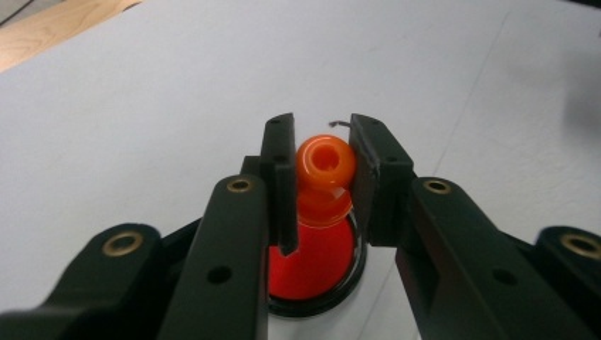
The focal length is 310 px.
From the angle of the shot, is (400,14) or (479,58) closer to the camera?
(479,58)

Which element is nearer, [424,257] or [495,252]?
[495,252]

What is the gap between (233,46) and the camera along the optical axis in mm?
258

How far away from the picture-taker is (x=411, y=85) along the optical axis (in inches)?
9.35

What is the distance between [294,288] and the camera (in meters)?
0.134

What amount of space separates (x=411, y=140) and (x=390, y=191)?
0.132 metres

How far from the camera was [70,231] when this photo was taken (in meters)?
0.156

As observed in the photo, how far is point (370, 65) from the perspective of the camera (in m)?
0.250

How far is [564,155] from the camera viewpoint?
203 millimetres

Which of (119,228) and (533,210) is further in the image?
(533,210)

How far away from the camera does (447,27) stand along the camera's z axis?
0.290 m

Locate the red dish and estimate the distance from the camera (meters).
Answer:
[316,261], 0.142 meters

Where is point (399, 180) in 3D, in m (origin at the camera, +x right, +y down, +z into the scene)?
(0.027, 0.003, 0.083)

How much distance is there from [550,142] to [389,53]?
0.136 meters

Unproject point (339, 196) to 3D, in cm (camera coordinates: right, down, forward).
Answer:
(1.4, 0.9, 10.7)

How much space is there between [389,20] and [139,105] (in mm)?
235

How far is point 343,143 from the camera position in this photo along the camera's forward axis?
10.4 cm

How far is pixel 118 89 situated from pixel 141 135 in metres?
0.053
